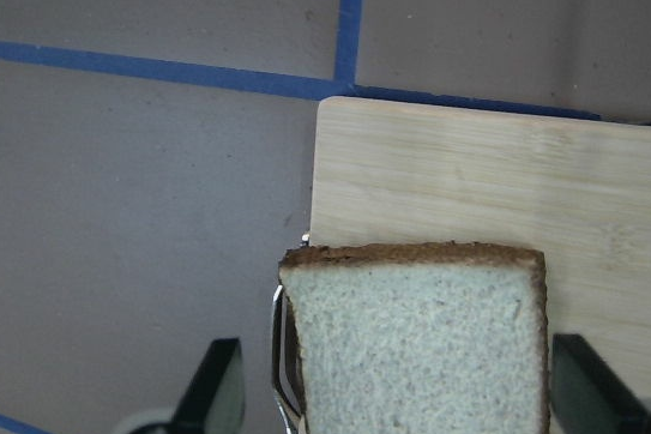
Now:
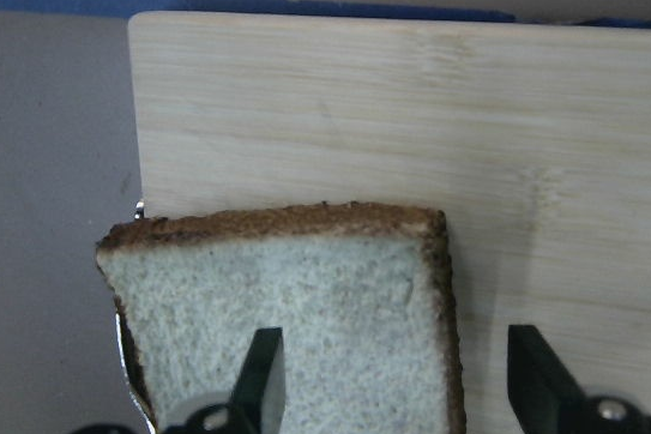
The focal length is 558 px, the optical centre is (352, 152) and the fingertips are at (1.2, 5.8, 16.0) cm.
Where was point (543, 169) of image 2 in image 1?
[619, 226]
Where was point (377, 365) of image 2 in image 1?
[488, 365]
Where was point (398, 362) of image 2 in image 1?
[504, 363]
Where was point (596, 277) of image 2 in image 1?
out of view
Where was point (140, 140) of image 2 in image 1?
[315, 188]
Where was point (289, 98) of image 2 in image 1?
[433, 165]
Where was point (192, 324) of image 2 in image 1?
[346, 327]
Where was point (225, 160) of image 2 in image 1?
[379, 206]
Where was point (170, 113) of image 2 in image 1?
[341, 170]
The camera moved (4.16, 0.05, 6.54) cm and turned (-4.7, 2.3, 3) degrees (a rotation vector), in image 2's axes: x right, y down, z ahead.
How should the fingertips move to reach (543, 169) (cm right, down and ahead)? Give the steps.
In image 1: (619, 226)
Lens distortion: small
Corrected for the turn = (619, 226) rotated by (4.7, -2.3, -3) degrees = (593, 166)
Shift in x = 593 − 543 = 50 px
Pixels from centre = 593 − 352 = 241 px
Depth = (focal length × move right − pixels from centre × move ahead) / shift = (558 × 4.16 − 241 × 6.54) / 50 = (2321.28 − 1576.14) / 50 = 745.14 / 50 = 14.9 cm
Right of the camera = (x − centre x) × depth / focal length = (543 − 352) × 14.9 / 558 = 5.1 cm
Down from the camera = (y − centre y) × depth / focal length = (169 − 152) × 14.9 / 558 = 0.5 cm
From the fingertips = (right, down, depth) − fingertips = (5.1, 0.5, 14.9) − (1.2, 5.8, 16.0) = (3.9, -5.3, -1.1) cm
Between the fingers? no
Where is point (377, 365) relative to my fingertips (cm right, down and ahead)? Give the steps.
In image 1: (488, 365)
Lens distortion: small
Corrected for the turn = (488, 365) rotated by (4.7, -2.3, -3) degrees = (471, 306)
Shift in x = 471 − 377 = 94 px
Pixels from centre = 471 − 352 = 119 px
Depth = (focal length × move right − pixels from centre × move ahead) / shift = (558 × 4.16 − 119 × 6.54) / 94 = (2321.28 − 778.26) / 94 = 1543.02 / 94 = 16.4 cm
Right of the camera = (x − centre x) × depth / focal length = (377 − 352) × 16.4 / 558 = 0.7 cm
Down from the camera = (y − centre y) × depth / focal length = (365 − 152) × 16.4 / 558 = 6.3 cm
From the fingertips = (right, down, depth) − fingertips = (0.7, 6.3, 16.4) − (1.2, 5.8, 16.0) = (-0.5, 0.5, 0.4) cm
Between the fingers? yes
